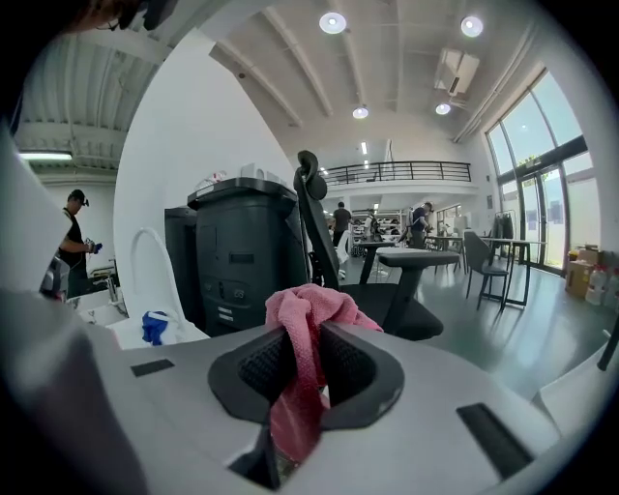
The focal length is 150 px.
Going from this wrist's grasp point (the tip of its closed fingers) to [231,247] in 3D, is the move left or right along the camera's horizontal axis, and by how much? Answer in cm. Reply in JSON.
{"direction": "left", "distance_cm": 33.1}

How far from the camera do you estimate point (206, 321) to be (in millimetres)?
709

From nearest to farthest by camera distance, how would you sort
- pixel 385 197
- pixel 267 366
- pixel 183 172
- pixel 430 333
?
1. pixel 267 366
2. pixel 430 333
3. pixel 183 172
4. pixel 385 197

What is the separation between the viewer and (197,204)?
24.50 inches

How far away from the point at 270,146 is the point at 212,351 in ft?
11.151

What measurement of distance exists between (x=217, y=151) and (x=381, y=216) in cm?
572.5

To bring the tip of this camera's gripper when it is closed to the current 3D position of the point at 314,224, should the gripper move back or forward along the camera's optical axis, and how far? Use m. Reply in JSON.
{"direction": "forward", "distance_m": 0.365}

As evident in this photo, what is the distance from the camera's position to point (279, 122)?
4159 mm

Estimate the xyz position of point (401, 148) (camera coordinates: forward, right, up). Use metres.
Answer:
(4.023, 3.170, 3.524)

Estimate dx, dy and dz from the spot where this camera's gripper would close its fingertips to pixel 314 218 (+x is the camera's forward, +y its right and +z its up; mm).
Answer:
(363, 19, 155)

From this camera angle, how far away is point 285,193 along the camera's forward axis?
2.153 ft

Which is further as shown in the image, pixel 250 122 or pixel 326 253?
pixel 250 122

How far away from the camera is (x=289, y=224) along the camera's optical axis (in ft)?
2.265

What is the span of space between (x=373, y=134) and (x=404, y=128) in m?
1.122

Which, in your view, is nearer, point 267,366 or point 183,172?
point 267,366

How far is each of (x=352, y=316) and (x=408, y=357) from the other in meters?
0.056

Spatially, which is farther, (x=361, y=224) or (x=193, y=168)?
(x=361, y=224)

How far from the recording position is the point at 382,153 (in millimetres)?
4391

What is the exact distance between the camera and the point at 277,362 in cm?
7.7

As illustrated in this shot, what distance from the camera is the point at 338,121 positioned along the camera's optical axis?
4.177m

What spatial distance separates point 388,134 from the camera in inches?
156.22

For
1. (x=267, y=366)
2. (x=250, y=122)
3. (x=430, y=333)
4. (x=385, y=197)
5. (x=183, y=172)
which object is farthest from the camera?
(x=385, y=197)

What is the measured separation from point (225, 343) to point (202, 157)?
6.663 feet

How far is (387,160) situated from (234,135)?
4998 mm

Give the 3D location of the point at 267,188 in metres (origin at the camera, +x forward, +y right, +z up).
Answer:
(0.564, -0.180, 0.253)

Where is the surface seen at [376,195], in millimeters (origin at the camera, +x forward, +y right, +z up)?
(5221, 2552, 2078)

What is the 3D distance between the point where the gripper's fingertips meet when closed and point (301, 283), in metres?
0.691
